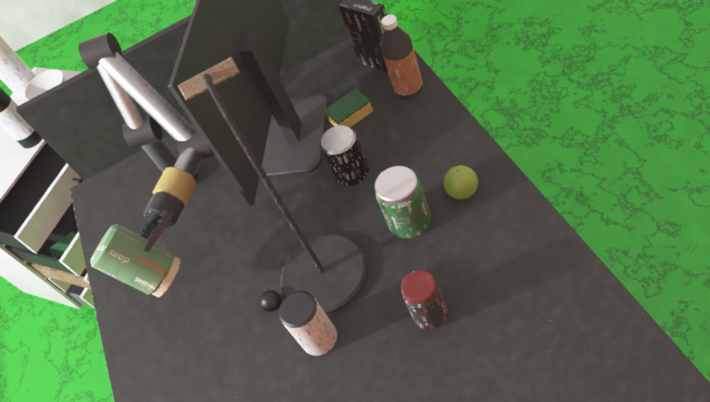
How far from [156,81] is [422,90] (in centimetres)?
67.5

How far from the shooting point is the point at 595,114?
2119mm

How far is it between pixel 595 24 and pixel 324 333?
1737 millimetres

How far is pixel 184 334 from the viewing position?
126.4 cm

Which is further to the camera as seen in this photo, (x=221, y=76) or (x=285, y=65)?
(x=285, y=65)

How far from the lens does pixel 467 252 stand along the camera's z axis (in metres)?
1.200

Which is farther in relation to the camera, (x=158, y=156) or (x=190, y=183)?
(x=158, y=156)

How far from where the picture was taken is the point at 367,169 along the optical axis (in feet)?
4.472

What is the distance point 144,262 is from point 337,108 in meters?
0.540

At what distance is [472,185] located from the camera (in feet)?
4.042

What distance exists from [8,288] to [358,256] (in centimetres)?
170.0

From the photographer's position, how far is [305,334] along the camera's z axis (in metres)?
1.090

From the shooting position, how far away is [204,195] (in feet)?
4.795

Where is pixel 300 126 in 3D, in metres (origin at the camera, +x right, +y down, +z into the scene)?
(-0.122, -0.165, 1.481)

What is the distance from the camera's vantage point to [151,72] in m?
1.640

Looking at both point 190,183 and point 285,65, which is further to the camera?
point 285,65

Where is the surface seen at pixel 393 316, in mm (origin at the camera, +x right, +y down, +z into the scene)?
(67, 201, 1167)
